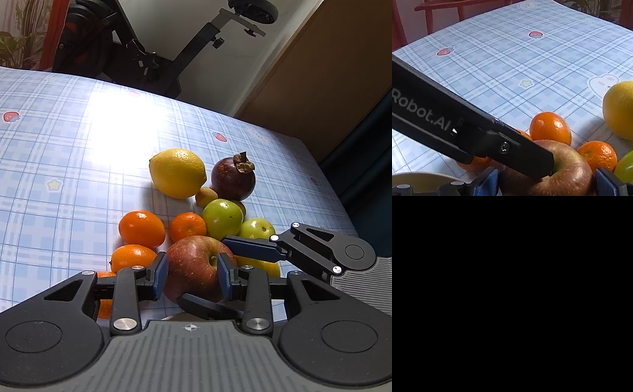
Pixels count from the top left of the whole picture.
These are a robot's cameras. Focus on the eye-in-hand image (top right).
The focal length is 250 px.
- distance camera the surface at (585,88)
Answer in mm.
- 292 millimeters.
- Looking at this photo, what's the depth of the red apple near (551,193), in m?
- Depth: 0.117 meters.
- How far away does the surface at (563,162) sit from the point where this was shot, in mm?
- Its depth is about 130 millimeters.
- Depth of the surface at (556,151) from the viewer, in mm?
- 138 millimeters, roughly.
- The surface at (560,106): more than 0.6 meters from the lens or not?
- No
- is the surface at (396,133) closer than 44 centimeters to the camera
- Yes
